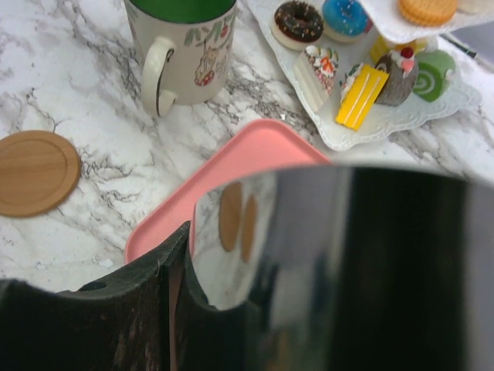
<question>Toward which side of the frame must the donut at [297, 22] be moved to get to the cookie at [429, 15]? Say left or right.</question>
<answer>Right</answer>
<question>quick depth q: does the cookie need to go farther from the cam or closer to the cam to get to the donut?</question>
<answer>Farther</answer>
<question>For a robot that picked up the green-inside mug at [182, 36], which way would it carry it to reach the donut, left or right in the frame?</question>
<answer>Right</answer>
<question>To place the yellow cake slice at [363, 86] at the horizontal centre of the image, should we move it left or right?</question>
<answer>Left</answer>
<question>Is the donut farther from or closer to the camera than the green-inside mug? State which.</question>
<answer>Farther</answer>
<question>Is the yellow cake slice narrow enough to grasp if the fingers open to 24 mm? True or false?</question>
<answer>False</answer>
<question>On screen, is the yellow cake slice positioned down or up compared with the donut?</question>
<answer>Down</answer>
